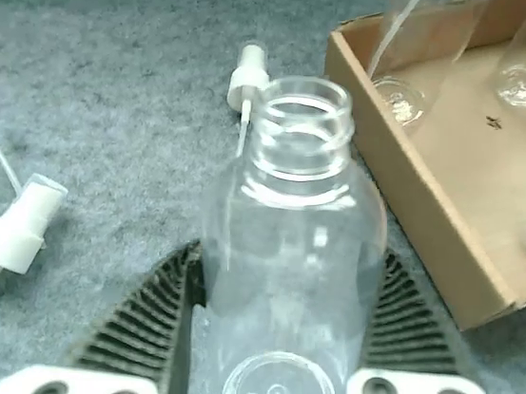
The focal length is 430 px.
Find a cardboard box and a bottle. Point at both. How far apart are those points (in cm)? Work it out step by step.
Cardboard box: pixel (472, 187), depth ≈ 22.6 cm
Bottle: pixel (430, 28), depth ≈ 19.4 cm
Offset in the image plane ≈ 8.1 cm
Depth offset = 22.6 - 19.4 = 3.2 cm
Total distance = √(offset in the image plane² + depth offset²) = √(8.1² + 3.2²) = 8.7 cm
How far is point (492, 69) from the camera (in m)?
0.273
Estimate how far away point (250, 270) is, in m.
0.099
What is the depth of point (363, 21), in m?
0.231
